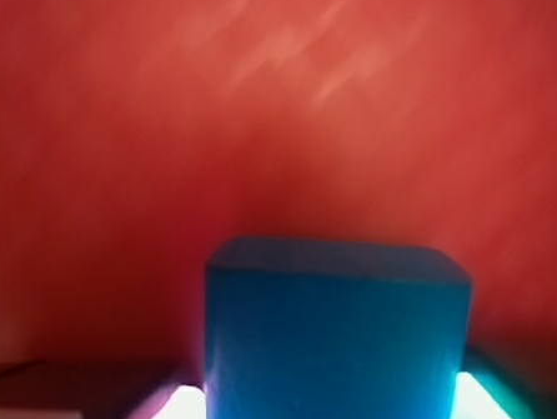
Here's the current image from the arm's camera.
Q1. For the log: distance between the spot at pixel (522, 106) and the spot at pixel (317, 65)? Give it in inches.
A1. 1.4 inches

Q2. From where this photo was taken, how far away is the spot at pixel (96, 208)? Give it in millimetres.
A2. Its depth is about 70 millimetres.

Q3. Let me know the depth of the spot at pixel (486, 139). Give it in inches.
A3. Looks like 2.7 inches.

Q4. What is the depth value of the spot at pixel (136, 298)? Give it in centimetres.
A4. About 7.2 centimetres.

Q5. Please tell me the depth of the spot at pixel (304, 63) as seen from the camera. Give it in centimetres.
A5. Its depth is about 6.7 centimetres.

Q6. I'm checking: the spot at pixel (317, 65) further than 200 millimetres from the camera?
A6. no

